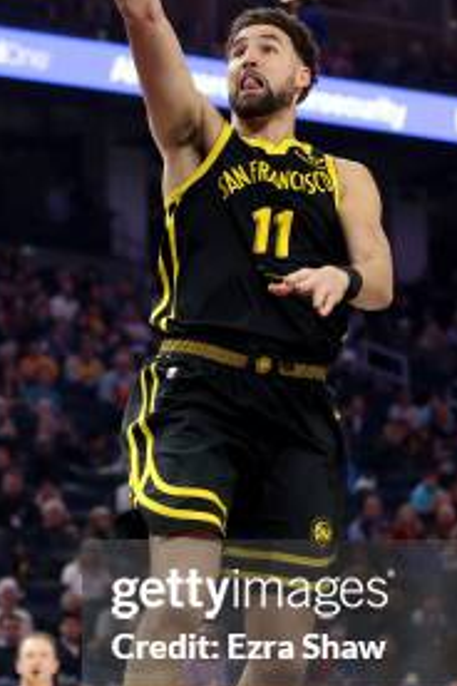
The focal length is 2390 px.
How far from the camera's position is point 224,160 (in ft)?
20.4

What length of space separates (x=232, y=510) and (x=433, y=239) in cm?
2990

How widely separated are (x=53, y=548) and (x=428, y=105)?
11.4m

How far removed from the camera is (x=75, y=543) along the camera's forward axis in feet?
71.2

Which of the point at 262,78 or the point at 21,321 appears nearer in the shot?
the point at 262,78

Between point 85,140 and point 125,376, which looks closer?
point 125,376

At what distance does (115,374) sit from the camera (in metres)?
25.4

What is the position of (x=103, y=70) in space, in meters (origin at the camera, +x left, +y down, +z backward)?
(1.50, -3.25, -28.57)

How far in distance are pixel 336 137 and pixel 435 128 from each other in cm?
168

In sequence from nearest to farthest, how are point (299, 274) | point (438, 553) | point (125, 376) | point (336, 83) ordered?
point (299, 274) < point (438, 553) < point (125, 376) < point (336, 83)

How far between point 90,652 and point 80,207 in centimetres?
2255

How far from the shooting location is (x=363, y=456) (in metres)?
25.8

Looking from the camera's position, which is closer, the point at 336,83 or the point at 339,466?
the point at 339,466

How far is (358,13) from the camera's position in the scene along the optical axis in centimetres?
3441

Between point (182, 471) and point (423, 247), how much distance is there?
94.6 feet

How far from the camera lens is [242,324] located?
20.0 feet

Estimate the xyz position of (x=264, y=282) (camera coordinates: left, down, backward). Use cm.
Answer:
(-9, -16, -615)

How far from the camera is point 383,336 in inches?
1173

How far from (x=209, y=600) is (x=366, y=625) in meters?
5.55

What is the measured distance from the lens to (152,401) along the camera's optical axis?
243 inches

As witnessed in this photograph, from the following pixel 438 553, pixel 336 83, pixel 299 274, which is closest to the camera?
pixel 299 274

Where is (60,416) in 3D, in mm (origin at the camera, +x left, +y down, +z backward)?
(1673, 731, -23789)

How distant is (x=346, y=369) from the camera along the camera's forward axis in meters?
28.3
